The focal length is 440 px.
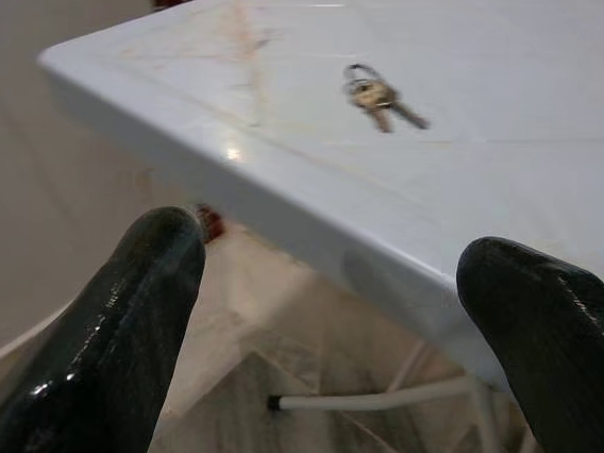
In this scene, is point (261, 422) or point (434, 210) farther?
point (261, 422)

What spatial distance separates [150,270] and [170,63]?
0.289 meters

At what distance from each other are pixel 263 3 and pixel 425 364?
2.390ft

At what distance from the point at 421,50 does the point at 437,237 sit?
7.88 inches

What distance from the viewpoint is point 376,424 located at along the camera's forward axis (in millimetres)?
852

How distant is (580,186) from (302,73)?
18.6cm

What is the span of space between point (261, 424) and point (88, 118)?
72.6 cm

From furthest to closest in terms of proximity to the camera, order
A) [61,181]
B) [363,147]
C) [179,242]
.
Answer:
[61,181]
[363,147]
[179,242]

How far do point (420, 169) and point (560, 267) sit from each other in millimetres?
156

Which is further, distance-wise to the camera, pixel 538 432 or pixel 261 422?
pixel 261 422

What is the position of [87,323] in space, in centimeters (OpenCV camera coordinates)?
(-3.0, 1.4, 6.1)

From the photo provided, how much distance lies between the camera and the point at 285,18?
382mm

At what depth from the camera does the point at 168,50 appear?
337 mm

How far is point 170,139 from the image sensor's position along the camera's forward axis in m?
0.254

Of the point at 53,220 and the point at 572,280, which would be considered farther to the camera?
the point at 53,220

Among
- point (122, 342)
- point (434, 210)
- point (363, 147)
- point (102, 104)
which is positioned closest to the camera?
point (122, 342)

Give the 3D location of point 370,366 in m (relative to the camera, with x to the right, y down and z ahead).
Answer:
(0.142, 0.292, 0.909)

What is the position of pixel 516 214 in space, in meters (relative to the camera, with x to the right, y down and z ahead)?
(0.100, -0.006, 0.201)

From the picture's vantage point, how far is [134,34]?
0.363 meters

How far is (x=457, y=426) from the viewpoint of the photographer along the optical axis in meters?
0.845

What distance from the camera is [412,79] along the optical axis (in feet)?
0.966

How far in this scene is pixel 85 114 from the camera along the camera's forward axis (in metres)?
0.296

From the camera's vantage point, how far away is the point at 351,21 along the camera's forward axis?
0.376 m
